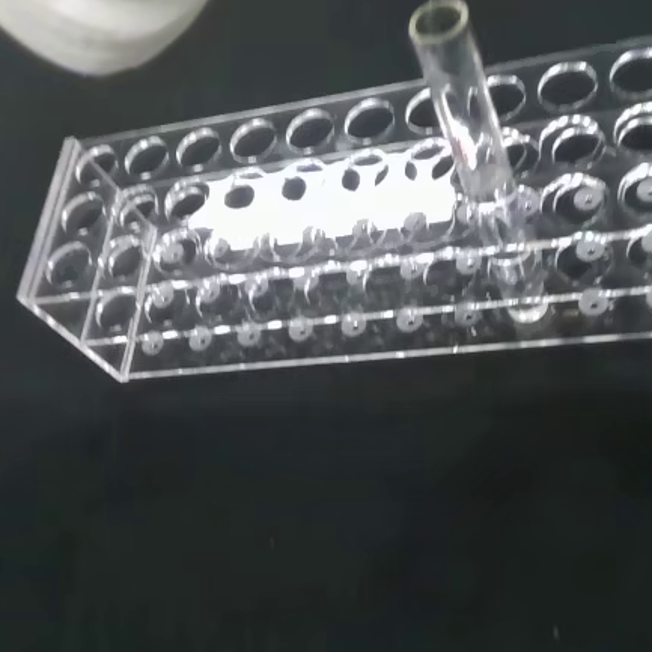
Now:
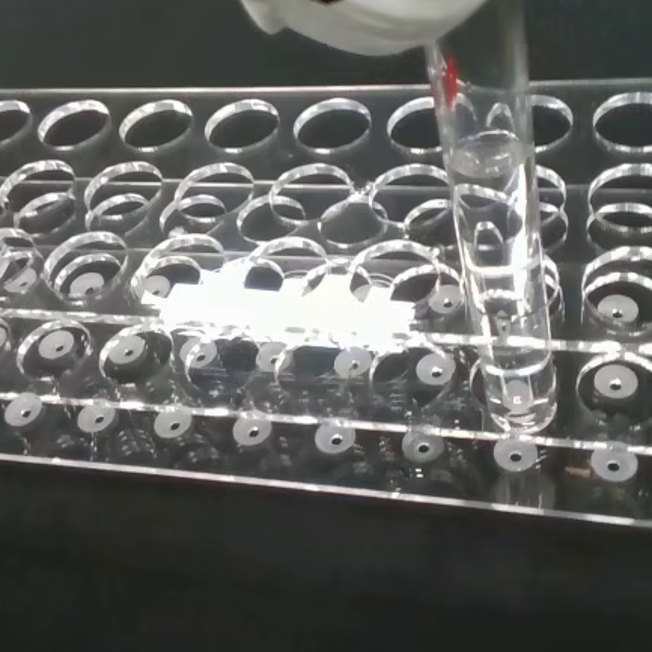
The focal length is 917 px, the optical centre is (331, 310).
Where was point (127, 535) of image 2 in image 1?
[288, 406]
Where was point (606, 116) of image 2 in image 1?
[547, 84]
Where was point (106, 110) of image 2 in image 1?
[216, 135]
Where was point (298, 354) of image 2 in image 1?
[374, 272]
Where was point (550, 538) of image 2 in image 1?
[558, 359]
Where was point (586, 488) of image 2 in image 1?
[578, 322]
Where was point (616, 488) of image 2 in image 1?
[597, 319]
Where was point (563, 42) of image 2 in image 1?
out of view
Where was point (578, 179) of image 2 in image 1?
[534, 134]
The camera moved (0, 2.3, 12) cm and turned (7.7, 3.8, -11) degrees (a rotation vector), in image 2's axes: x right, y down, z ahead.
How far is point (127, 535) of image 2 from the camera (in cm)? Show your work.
Same point in image 1: (288, 406)
Lens distortion: small
Corrected for the turn = (288, 406) rotated by (-7.7, -3.8, 11) degrees = (195, 517)
Shift in x = 195 - 127 = 68 px
Pixels from centre = 195 - 331 = -136 px
Depth = (focal length × move right - pixels from centre × move ahead) / shift = (917 × 0 - (-136) × 12) / 68 = (0 - (-1632)) / 68 = 1632 / 68 = 24.0 cm
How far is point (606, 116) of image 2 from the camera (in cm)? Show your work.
Same point in image 1: (547, 84)
Lens distortion: small
Corrected for the turn = (547, 84) rotated by (-7.7, -3.8, 11) degrees = (506, 251)
Shift in y = 251 - 116 = 135 px
Pixels from centre = 251 - 310 = -59 px
Depth = (focal length × move down - pixels from centre × move ahead) / shift = (917 × 2.3 - (-59) × 12) / 135 = (2109.1 - (-708)) / 135 = 2817.1 / 135 = 20.9 cm
